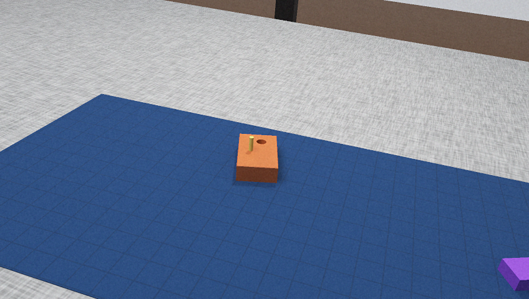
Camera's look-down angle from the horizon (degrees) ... 30
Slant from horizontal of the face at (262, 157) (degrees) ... 0
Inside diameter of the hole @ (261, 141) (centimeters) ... 1
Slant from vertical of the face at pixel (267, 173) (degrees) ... 0
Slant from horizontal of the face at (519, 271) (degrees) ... 0
